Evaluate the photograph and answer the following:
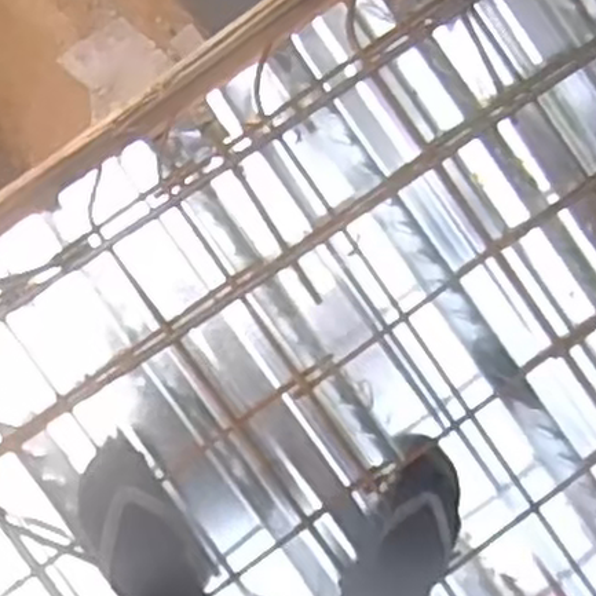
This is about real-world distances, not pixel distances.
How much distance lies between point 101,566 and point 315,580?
0.288m

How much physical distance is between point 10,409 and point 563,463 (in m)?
0.722

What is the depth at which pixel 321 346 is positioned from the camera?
121.8 centimetres

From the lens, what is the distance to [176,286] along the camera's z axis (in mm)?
1186

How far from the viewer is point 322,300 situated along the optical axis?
1.249 metres

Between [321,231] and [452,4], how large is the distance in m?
0.326

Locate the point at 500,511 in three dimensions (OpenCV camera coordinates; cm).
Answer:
(26.7, 28.0, 130.8)

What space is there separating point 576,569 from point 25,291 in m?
0.798

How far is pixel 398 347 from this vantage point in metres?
1.256

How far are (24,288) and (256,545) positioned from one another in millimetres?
446

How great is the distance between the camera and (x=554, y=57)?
1.232 metres

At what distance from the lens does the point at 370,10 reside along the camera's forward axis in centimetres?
116.8

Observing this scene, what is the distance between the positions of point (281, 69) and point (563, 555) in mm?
740

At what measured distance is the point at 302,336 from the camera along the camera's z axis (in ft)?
4.203

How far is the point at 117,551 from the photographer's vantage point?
1.157 meters

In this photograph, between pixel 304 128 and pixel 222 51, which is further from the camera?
pixel 304 128

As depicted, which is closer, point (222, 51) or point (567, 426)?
point (222, 51)

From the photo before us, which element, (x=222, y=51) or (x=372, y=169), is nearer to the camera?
(x=222, y=51)

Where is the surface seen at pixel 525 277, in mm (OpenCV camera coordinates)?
(289, -27, 1232)

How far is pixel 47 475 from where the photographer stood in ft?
4.007

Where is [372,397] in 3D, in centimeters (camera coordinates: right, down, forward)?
(9.6, 12.7, 126.3)
